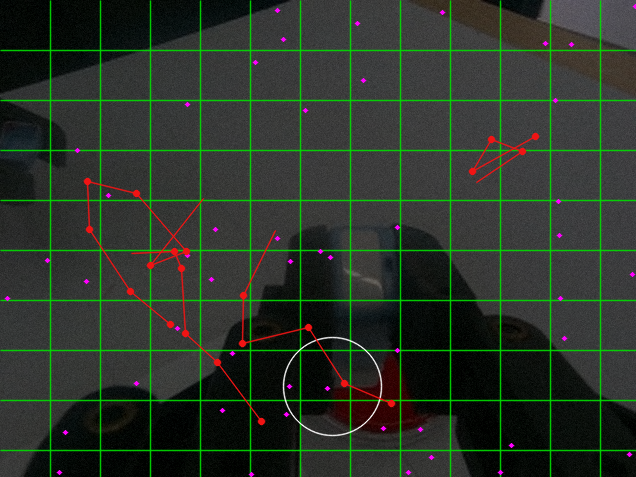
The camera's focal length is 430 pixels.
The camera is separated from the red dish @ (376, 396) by 176mm.
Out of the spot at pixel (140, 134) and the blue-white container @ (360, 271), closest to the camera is the blue-white container @ (360, 271).
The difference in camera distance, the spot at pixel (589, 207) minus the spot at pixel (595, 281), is 33mm.
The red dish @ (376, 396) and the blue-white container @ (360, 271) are 104mm apart.
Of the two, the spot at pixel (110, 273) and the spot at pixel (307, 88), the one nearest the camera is the spot at pixel (110, 273).
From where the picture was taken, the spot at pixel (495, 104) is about 325mm away.
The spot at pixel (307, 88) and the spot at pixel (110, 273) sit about 214mm from each other.
